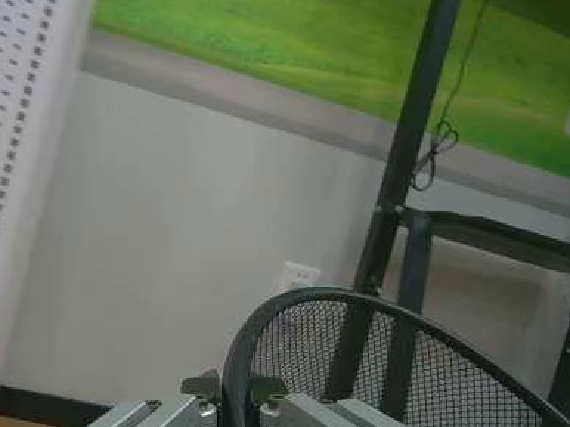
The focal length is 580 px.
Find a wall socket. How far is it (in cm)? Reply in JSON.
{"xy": [296, 275], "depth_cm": 120.7}
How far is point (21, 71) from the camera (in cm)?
59.5
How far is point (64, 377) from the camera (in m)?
1.148
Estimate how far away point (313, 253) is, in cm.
121.5
